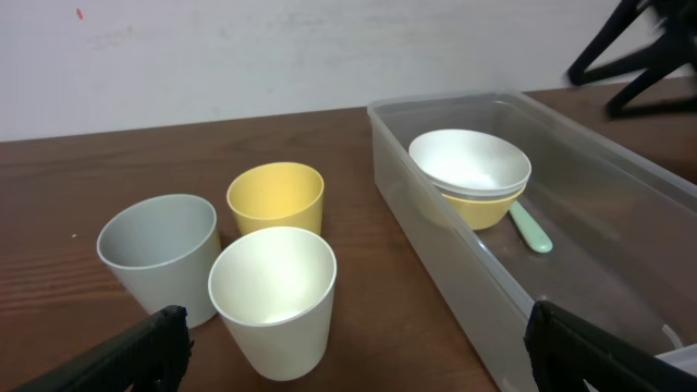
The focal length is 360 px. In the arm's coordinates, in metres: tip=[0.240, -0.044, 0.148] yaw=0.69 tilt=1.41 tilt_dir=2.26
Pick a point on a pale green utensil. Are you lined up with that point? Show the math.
Pale green utensil: at (536, 237)
Spot straight below the gripper: below the picture
Offset right in the picture: about 0.180 m
Offset up in the picture: about 0.196 m
Picture right, in the arm's axes = (cos(yaw), sin(yaw)) = (cos(0.69), sin(0.69)) = (0.771, 0.637)
Picture up, in the arm's axes = (-sin(yaw), cos(yaw)) = (-0.637, 0.771)
Move = offset right * picture right + offset up * picture up = 0.180 * (0.771, 0.637) + 0.196 * (-0.637, 0.771) = (0.014, 0.266) m
Target = tip + move = (0.240, -0.044) + (0.014, 0.266) = (0.254, 0.222) m
Length of the move = sqrt(0.014^2 + 0.266^2) = 0.266 m
Lined up (within 0.02 m)? 0.266 >= 0.02, so no
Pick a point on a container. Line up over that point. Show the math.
Container: at (611, 205)
Spot straight below the gripper: below the picture
Offset right in the picture: about 0.232 m
Offset up in the picture: about 0.193 m
Picture right, in the arm's axes = (cos(yaw), sin(yaw)) = (cos(0.69), sin(0.69)) = (0.771, 0.637)
Picture up, in the arm's axes = (-sin(yaw), cos(yaw)) = (-0.637, 0.771)
Move = offset right * picture right + offset up * picture up = 0.232 * (0.771, 0.637) + 0.193 * (-0.637, 0.771) = (0.056, 0.297) m
Target = tip + move = (0.240, -0.044) + (0.056, 0.297) = (0.296, 0.253) m
Length of the move = sqrt(0.056^2 + 0.297^2) = 0.302 m
Lined up before moving (within 0.02 m)? 0.302 >= 0.02, so no
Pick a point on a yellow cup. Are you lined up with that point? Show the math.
Yellow cup: at (277, 191)
Spot straight below the gripper: below the picture
Offset right in the picture: about -0.065 m
Offset up in the picture: about 0.201 m
Picture right, in the arm's axes = (cos(yaw), sin(yaw)) = (cos(0.69), sin(0.69)) = (0.771, 0.637)
Picture up, in the arm's axes = (-sin(yaw), cos(yaw)) = (-0.637, 0.771)
Move = offset right * picture right + offset up * picture up = -0.065 * (0.771, 0.637) + 0.201 * (-0.637, 0.771) = (-0.178, 0.114) m
Target = tip + move = (0.240, -0.044) + (-0.178, 0.114) = (0.062, 0.070) m
Length of the move = sqrt((-0.178)^2 + 0.114^2) = 0.211 m
Lined up (within 0.02 m)? 0.211 >= 0.02, so no
